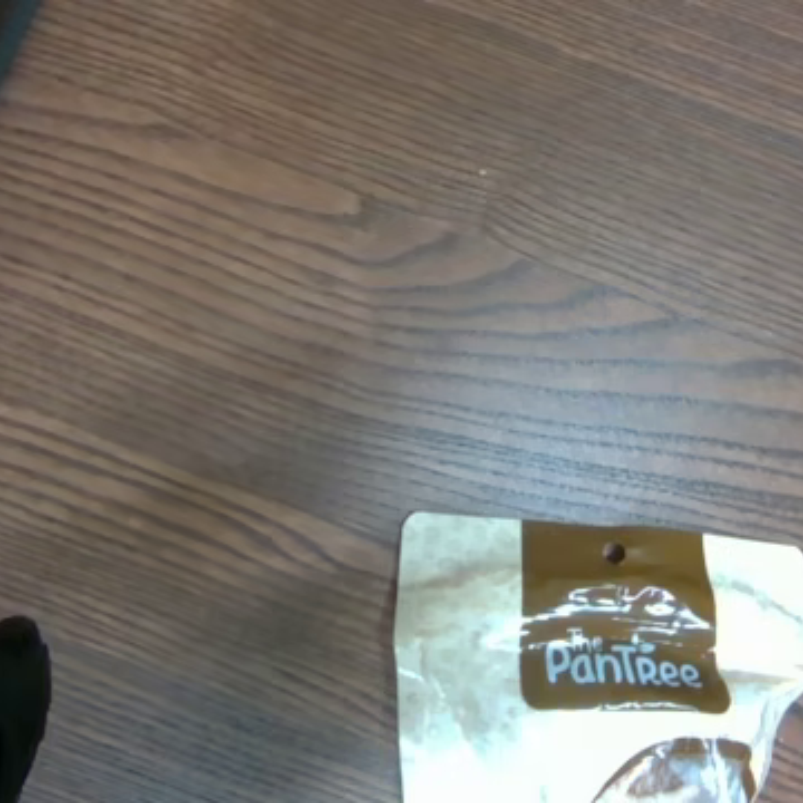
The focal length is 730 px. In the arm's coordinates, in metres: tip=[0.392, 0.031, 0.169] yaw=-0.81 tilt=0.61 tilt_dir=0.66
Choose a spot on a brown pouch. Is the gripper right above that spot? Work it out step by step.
Brown pouch: at (605, 645)
Spot straight below the gripper: (378, 563)
Error right in the image ≈ 0.076 m
Error up in the image ≈ -0.026 m
Image right, in the arm's axes = (cos(yaw), sin(yaw)) = (cos(-0.81), sin(-0.81)) = (0.689, -0.724)
Image up, in the arm's axes = (-sin(yaw), cos(yaw)) = (0.724, 0.689)
Move = error right * image right + error up * image up = 0.076 * (0.689, -0.724) + (-0.026) * (0.724, 0.689) = (0.034, -0.073) m
Target = tip + move = (0.392, 0.031) + (0.034, -0.073) = (0.426, -0.042) m
Length of the move = sqrt(0.034^2 + (-0.073)^2) = 0.081 m
Lined up (within 0.02 m)? 0.081 >= 0.02, so no
